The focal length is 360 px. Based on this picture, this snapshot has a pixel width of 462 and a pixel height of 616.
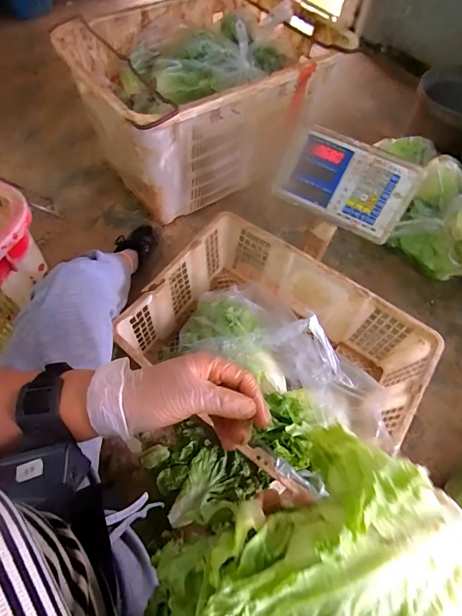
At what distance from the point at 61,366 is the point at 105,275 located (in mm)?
259

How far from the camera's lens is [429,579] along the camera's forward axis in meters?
0.226

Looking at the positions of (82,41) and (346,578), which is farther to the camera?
(82,41)

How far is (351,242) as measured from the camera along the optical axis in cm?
103.7

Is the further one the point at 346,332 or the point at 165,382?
the point at 346,332

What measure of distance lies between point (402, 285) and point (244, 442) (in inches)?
32.96

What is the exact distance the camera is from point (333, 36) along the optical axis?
37.18 inches

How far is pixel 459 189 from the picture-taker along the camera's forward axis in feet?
3.041

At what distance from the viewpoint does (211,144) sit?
882mm

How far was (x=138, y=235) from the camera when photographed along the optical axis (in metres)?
0.912

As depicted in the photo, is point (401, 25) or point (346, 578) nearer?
point (346, 578)

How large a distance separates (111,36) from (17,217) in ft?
2.257

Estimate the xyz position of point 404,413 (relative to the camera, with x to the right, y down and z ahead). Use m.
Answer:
(0.270, 0.162, 0.572)

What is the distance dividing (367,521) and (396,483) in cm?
2.9

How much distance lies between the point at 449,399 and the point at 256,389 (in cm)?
71.7

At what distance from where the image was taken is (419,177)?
618 mm

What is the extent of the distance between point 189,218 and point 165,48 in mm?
465

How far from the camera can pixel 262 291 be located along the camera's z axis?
2.693 feet

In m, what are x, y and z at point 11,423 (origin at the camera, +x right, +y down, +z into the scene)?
(-0.185, 0.097, 0.297)

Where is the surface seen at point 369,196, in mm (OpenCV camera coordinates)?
(252, -206, 652)

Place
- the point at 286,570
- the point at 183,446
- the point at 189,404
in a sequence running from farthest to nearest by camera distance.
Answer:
the point at 183,446 > the point at 189,404 > the point at 286,570

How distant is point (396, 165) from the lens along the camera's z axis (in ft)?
2.059

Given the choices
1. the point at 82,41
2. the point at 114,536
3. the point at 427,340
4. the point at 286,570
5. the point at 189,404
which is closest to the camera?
the point at 286,570
